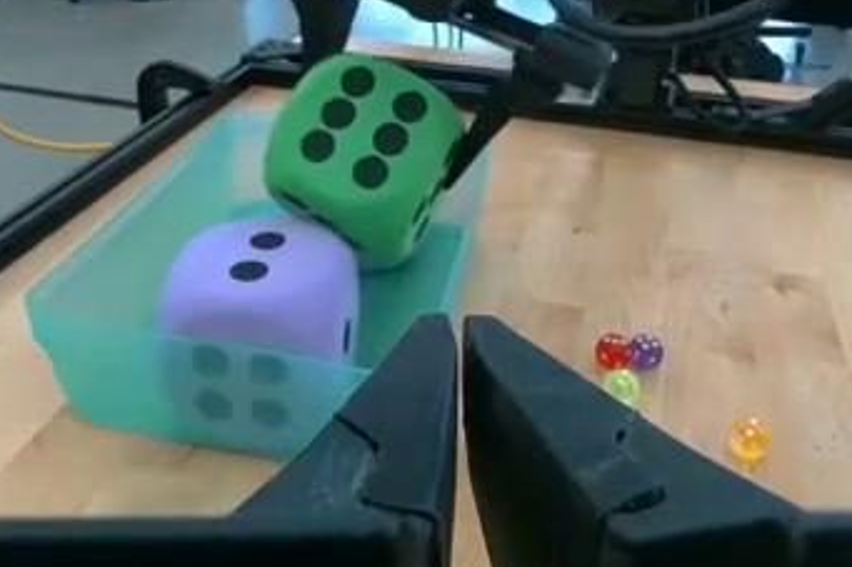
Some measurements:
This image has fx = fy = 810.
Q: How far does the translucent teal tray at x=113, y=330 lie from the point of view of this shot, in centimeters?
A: 33 centimeters from the camera.
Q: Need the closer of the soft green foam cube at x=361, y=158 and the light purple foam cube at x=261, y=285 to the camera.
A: Closer: the light purple foam cube
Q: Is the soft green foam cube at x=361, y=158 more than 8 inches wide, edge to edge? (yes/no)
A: No
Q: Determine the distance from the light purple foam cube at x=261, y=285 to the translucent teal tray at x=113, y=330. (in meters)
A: Around 0.06 meters, point to point.
